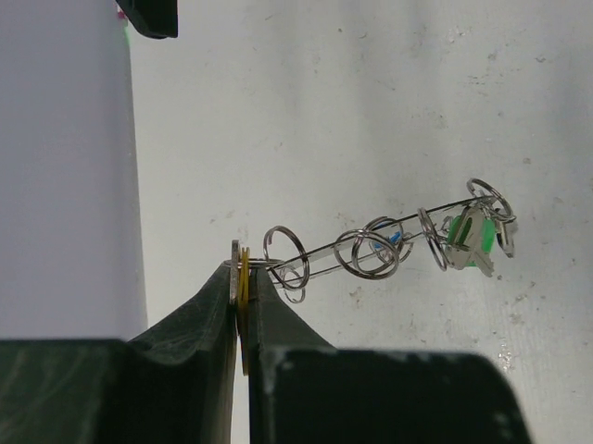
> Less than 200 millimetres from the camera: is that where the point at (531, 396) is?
Nope.
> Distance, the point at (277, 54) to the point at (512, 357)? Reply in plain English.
~380 millimetres
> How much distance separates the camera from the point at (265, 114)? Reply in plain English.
Estimated at 471 millimetres.
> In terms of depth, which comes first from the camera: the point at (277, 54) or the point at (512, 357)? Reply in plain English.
The point at (512, 357).
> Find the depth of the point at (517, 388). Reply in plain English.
Around 330 millimetres.
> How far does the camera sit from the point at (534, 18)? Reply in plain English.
Depth: 327 millimetres.
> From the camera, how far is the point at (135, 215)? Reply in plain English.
I'd estimate 614 millimetres.
